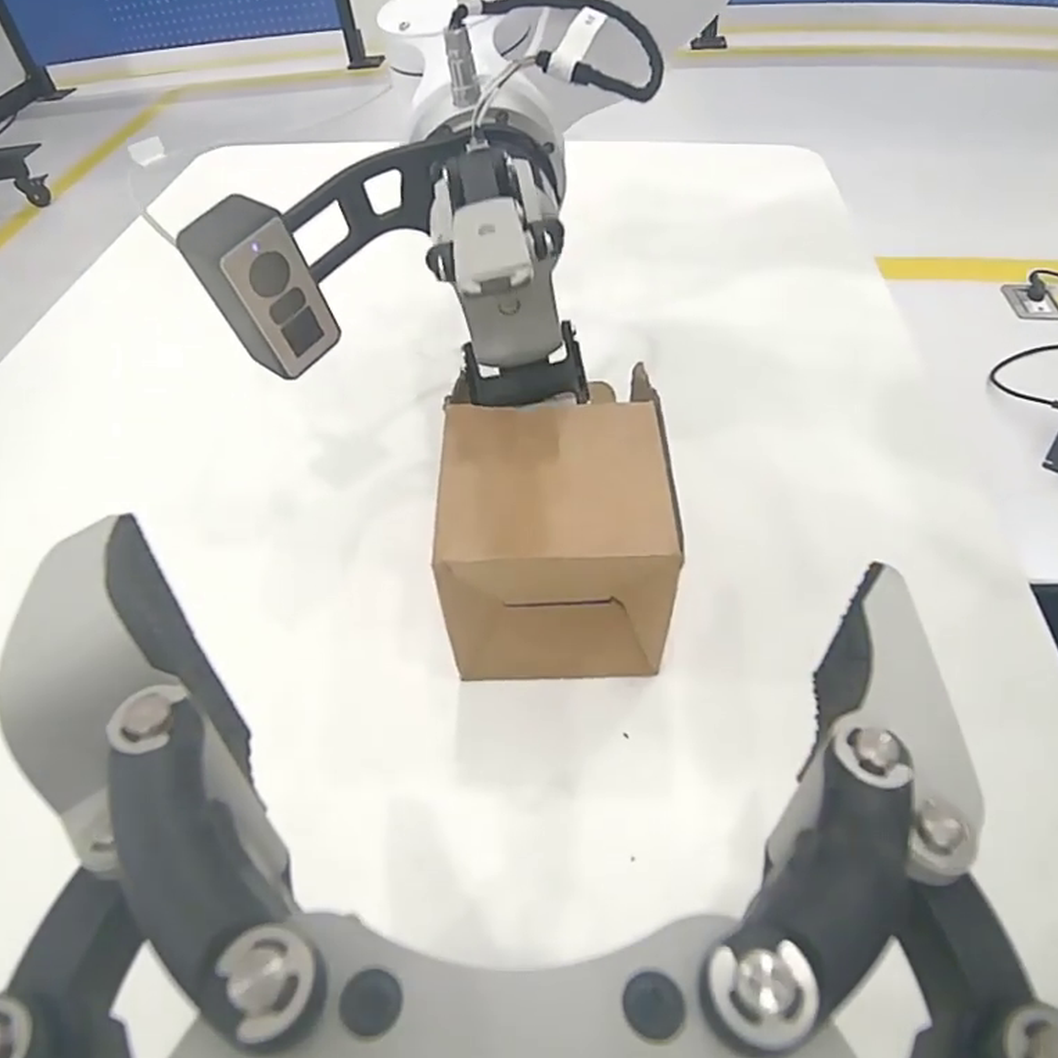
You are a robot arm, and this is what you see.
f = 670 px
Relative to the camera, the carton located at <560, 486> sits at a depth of 22.9 centimetres.
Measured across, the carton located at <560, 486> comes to 8.1 centimetres.
